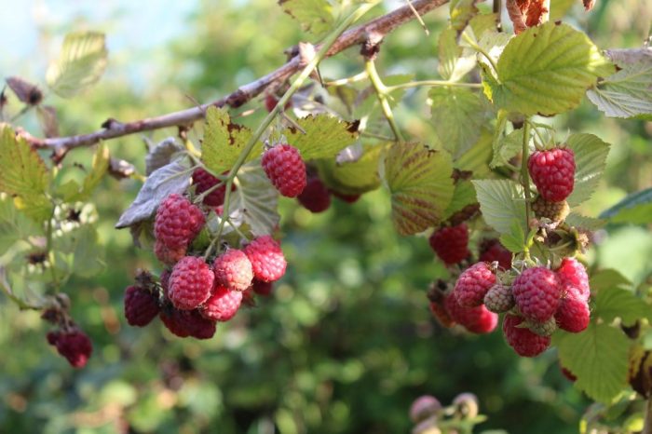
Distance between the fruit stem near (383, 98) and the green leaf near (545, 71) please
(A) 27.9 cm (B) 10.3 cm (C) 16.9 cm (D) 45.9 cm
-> B
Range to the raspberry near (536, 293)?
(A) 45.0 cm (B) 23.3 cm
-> A
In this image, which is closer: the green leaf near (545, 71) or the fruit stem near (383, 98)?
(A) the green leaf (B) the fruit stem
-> A
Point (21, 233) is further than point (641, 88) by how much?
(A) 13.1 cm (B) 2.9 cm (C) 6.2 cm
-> A
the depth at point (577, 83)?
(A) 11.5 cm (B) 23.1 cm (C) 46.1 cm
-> C
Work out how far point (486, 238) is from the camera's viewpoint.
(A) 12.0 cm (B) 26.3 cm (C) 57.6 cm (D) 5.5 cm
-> C
